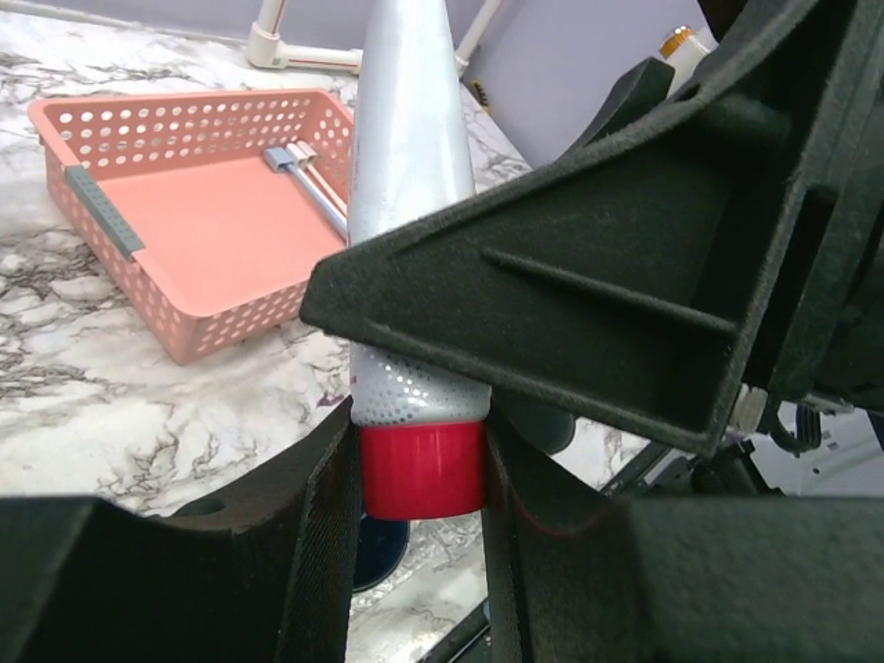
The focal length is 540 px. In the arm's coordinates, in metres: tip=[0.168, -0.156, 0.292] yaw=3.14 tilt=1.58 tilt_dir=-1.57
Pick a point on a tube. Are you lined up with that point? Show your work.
Tube: pixel (419, 413)
Where the gripper would land if it went straight down: (422, 406)
Error right in the image ≈ -0.014 m
Error up in the image ≈ -0.020 m
Image right, in the arm's axes = (cos(yaw), sin(yaw)) = (cos(3.14), sin(3.14)) = (-1.000, 0.002)
Image up, in the arm's axes = (-sin(yaw), cos(yaw)) = (-0.002, -1.000)
Move = error right * image right + error up * image up = -0.014 * (-1.000, 0.002) + (-0.020) * (-0.002, -1.000) = (0.014, 0.020) m
Target = tip + move = (0.168, -0.156) + (0.014, 0.020) = (0.182, -0.136) m
Length of the move = sqrt(0.014^2 + 0.020^2) = 0.024 m
Lined up (within 0.02 m)? 0.024 >= 0.02, so no
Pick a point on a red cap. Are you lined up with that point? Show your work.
Red cap: pixel (421, 470)
Where the gripper would land if it went straight down: (422, 406)
Error right in the image ≈ -0.009 m
Error up in the image ≈ -0.029 m
Image right, in the arm's axes = (cos(yaw), sin(yaw)) = (cos(3.14), sin(3.14)) = (-1.000, 0.002)
Image up, in the arm's axes = (-sin(yaw), cos(yaw)) = (-0.002, -1.000)
Move = error right * image right + error up * image up = -0.009 * (-1.000, 0.002) + (-0.029) * (-0.002, -1.000) = (0.009, 0.029) m
Target = tip + move = (0.168, -0.156) + (0.009, 0.029) = (0.177, -0.127) m
Length of the move = sqrt(0.009^2 + 0.029^2) = 0.030 m
Lined up (within 0.02 m)? 0.030 >= 0.02, so no
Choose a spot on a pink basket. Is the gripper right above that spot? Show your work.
Pink basket: pixel (210, 238)
Where the gripper would land if it went straight down: (422, 406)
Error right in the image ≈ -0.088 m
Error up in the image ≈ 0.312 m
Image right, in the arm's axes = (cos(yaw), sin(yaw)) = (cos(3.14), sin(3.14)) = (-1.000, 0.002)
Image up, in the arm's axes = (-sin(yaw), cos(yaw)) = (-0.002, -1.000)
Move = error right * image right + error up * image up = -0.088 * (-1.000, 0.002) + 0.312 * (-0.002, -1.000) = (0.087, -0.312) m
Target = tip + move = (0.168, -0.156) + (0.087, -0.312) = (0.255, -0.468) m
Length of the move = sqrt(0.087^2 + (-0.312)^2) = 0.324 m
Lined up (within 0.02 m)? 0.324 >= 0.02, so no
